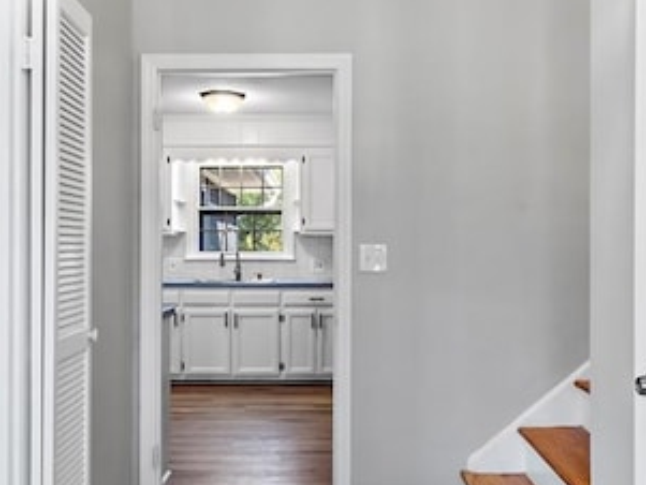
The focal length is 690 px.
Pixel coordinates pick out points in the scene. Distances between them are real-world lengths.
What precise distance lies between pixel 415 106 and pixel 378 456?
5.15 feet

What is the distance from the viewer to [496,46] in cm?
309

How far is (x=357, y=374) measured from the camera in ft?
10.0

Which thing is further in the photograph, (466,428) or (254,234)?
(254,234)

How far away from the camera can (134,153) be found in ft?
10.0

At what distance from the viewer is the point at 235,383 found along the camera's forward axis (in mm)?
5930

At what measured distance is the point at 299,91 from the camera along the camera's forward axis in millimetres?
5648

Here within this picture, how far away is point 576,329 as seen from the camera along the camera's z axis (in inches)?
121

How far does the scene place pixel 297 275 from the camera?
6.69m

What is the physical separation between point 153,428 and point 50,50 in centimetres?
178

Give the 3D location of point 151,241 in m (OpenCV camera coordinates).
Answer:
(-0.78, 0.00, 3.10)

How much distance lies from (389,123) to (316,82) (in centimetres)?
243

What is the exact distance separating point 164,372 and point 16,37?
1832 millimetres

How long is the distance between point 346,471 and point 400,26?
6.52ft

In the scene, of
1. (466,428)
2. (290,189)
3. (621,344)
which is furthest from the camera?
(290,189)

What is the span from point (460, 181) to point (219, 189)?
12.8 ft

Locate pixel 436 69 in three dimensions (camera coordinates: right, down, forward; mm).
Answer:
(503, -765, 3093)

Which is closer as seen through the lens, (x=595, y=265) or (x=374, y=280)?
(x=595, y=265)

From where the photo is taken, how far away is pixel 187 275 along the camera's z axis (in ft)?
21.8

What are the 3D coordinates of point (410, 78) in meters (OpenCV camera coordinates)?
(0.39, -0.73, 3.10)

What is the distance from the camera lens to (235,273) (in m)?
6.61

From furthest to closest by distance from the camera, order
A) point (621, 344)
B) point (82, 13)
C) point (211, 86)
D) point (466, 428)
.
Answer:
point (211, 86) → point (466, 428) → point (82, 13) → point (621, 344)

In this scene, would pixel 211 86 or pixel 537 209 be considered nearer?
pixel 537 209
